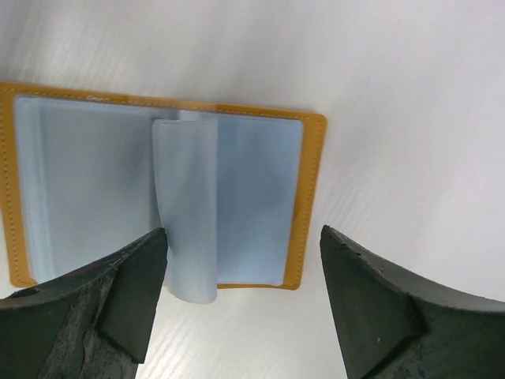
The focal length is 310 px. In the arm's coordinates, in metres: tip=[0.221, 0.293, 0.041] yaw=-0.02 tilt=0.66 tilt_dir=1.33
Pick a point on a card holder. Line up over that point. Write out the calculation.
Card holder: pixel (104, 167)
Where the gripper would land: (239, 221)
Error right in the picture ~ -0.066 m
Error up in the picture ~ 0.030 m
Picture right, in the arm's axes = (cos(yaw), sin(yaw)) = (cos(-0.02), sin(-0.02)) = (1.000, -0.020)
Picture up, in the arm's axes = (-sin(yaw), cos(yaw)) = (0.020, 1.000)
Move = error right * picture right + error up * picture up = -0.066 * (1.000, -0.020) + 0.030 * (0.020, 1.000) = (-0.065, 0.031) m
Target = tip + move = (0.221, 0.293) + (-0.065, 0.031) = (0.156, 0.324) m
Distance to move = sqrt((-0.065)**2 + 0.031**2) = 0.072 m
Lined up to begin with (within 0.02 m)? 0.072 >= 0.02, so no
